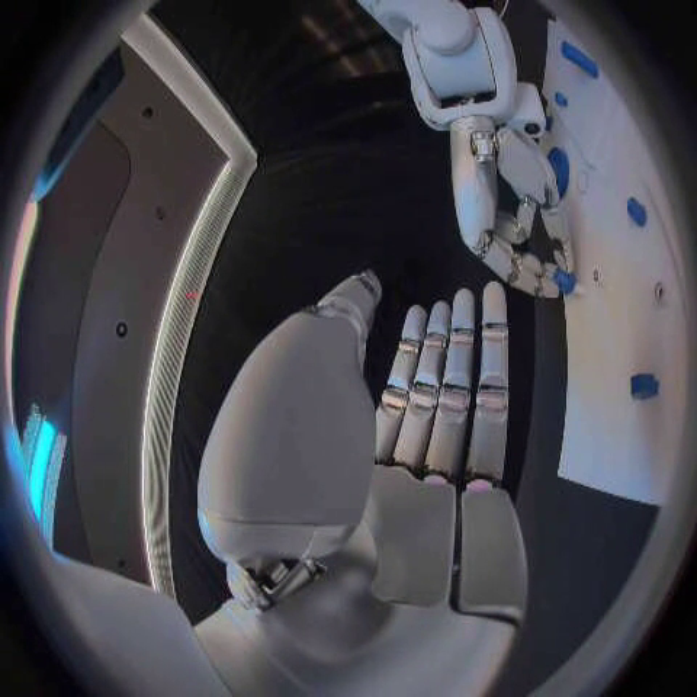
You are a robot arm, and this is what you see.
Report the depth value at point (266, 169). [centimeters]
It's 122.4 centimeters away.
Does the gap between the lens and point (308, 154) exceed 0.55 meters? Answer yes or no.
Yes
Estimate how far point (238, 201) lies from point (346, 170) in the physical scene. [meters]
Around 0.949 meters.
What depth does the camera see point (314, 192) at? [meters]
It's roughly 0.856 meters from the lens.
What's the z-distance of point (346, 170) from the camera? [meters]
Estimated at 0.819 meters.
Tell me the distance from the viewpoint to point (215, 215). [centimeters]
Maybe 108.6 centimeters.
